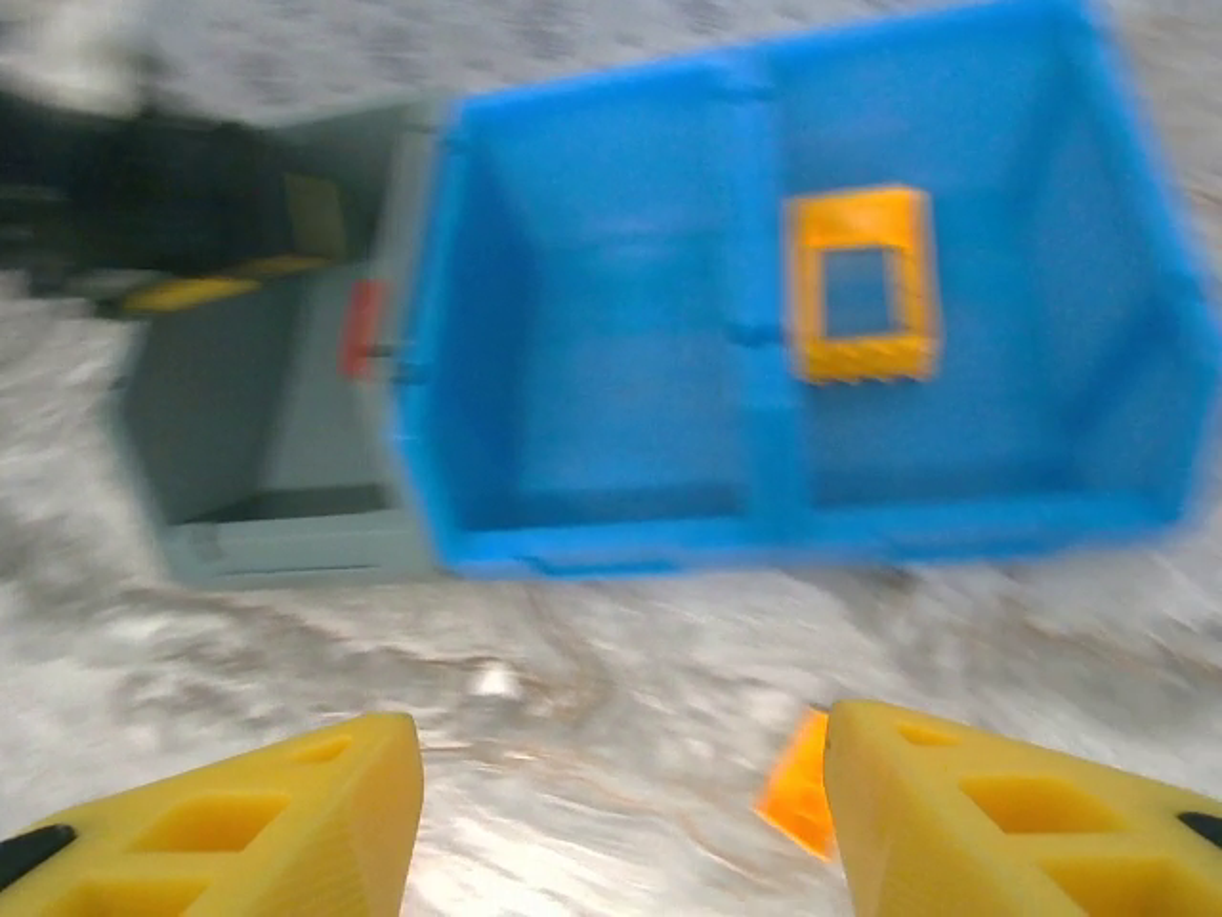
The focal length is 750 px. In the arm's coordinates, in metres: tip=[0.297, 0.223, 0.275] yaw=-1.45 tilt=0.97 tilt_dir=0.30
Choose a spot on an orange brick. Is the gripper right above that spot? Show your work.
Orange brick: at (793, 791)
Spot straight below the gripper: (770, 827)
Error right in the image ≈ 0.011 m
Error up in the image ≈ 0.013 m
Image right, in the arm's axes = (cos(yaw), sin(yaw)) = (cos(-1.45), sin(-1.45)) = (0.121, -0.993)
Image up, in the arm's axes = (-sin(yaw), cos(yaw)) = (0.993, 0.121)
Move = error right × image right + error up × image up = 0.011 × (0.121, -0.993) + 0.013 × (0.993, 0.121) = (0.014, -0.009) m
Target = tip + move = (0.297, 0.223) + (0.014, -0.009) = (0.311, 0.214) m
Length of the move = √(0.014² + (-0.009)²) = 0.017 m
Lined up (within 0.02 m)? 0.017 < 0.02, so yes
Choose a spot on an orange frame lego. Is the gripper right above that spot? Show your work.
Orange frame lego: at (860, 287)
Spot straight below the gripper: (770, 827)
Error right in the image ≈ 0.078 m
Error up in the image ≈ 0.264 m
Image right, in the arm's axes = (cos(yaw), sin(yaw)) = (cos(-1.45), sin(-1.45)) = (0.121, -0.993)
Image up, in the arm's axes = (-sin(yaw), cos(yaw)) = (0.993, 0.121)
Move = error right × image right + error up × image up = 0.078 × (0.121, -0.993) + 0.264 × (0.993, 0.121) = (0.272, -0.046) m
Target = tip + move = (0.297, 0.223) + (0.272, -0.046) = (0.569, 0.177) m
Length of the move = √(0.272² + (-0.046)²) = 0.276 m
Lined up (within 0.02 m)? 0.276 ≥ 0.02, so no
